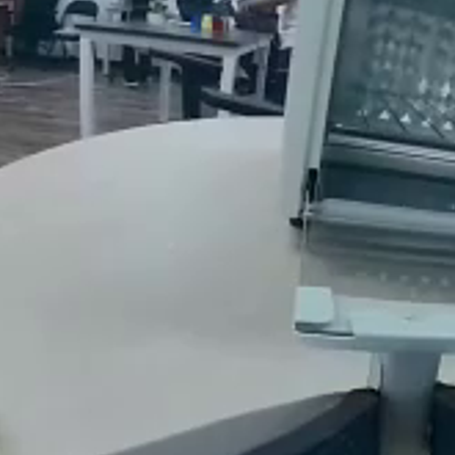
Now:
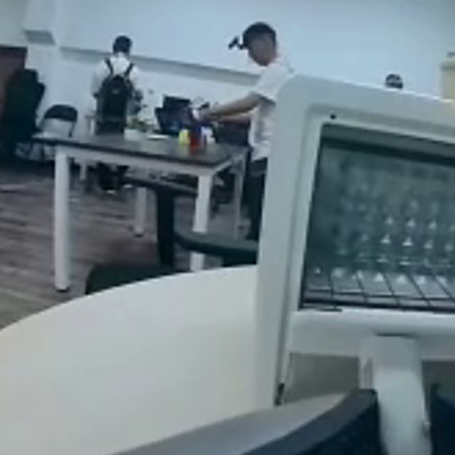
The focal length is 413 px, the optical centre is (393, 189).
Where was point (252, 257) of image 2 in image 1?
[279, 109]
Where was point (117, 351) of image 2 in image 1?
[148, 169]
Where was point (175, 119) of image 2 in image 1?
[197, 8]
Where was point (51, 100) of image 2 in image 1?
out of view
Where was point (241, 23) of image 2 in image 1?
out of view
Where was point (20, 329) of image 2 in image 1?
[53, 154]
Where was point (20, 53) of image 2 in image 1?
out of view
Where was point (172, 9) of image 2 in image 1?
out of view
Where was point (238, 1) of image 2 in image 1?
out of view
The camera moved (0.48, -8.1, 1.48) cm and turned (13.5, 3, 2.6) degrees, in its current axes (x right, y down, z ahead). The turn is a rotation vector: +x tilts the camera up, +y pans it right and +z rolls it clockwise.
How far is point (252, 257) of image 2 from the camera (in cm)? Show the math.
Same point in image 1: (279, 109)
Lens distortion: too large to triangulate
Estimated depth ≈ 82.4 cm
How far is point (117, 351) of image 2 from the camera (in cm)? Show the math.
Same point in image 1: (148, 169)
Lens distortion: too large to triangulate
Estimated depth ≈ 35.4 cm
